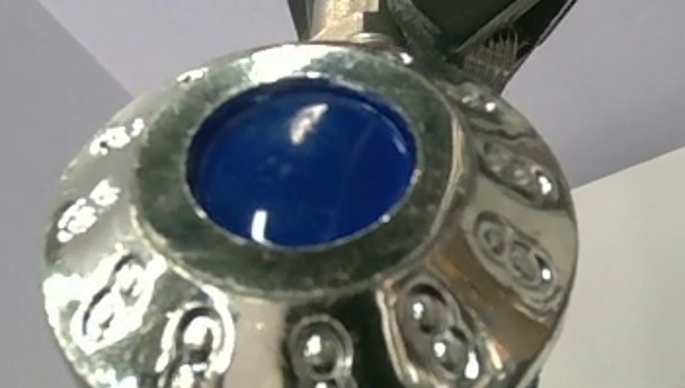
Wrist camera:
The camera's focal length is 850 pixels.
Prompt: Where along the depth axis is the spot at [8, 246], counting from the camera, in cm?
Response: 83.7 cm

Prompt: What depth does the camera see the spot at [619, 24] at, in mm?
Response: 844 mm

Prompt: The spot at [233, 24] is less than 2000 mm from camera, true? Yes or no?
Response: Yes

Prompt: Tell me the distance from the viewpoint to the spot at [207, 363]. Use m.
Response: 0.060 m

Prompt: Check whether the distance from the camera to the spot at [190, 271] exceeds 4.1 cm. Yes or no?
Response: Yes

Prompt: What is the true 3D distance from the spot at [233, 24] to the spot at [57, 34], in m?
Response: 0.208 m

